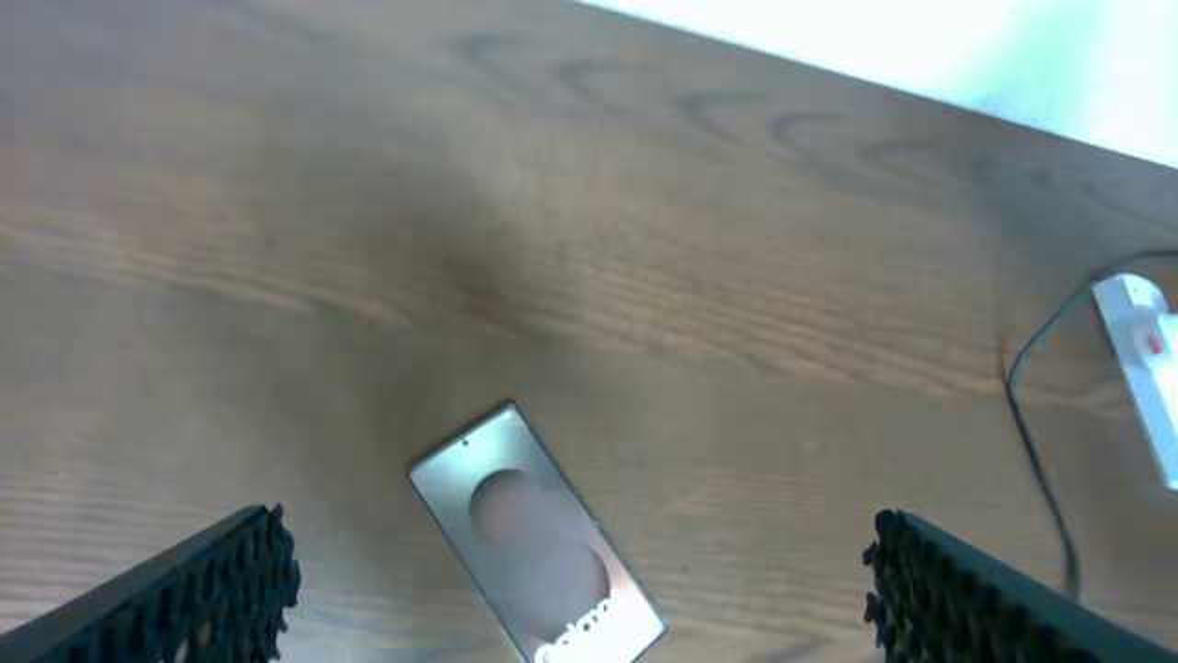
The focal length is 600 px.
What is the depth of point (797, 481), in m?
0.422
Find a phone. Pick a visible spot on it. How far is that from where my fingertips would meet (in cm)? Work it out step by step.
Where the fingertips would meet: pixel (587, 544), depth ~ 9.5 cm
Phone: pixel (565, 597), depth ~ 34.1 cm
Forward = object depth - fingertip depth = 34.1 - 9.5 = 24.6 cm
Right of the fingertips ~ -1.5 cm
Down from the fingertips ~ 11.8 cm
Distance = sqrt(forward**2 + right**2 + down**2) = sqrt(24.6**2 + (-1.5)**2 + 11.8**2) = 27.3 cm
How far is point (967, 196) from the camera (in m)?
0.608
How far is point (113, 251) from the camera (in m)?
0.351
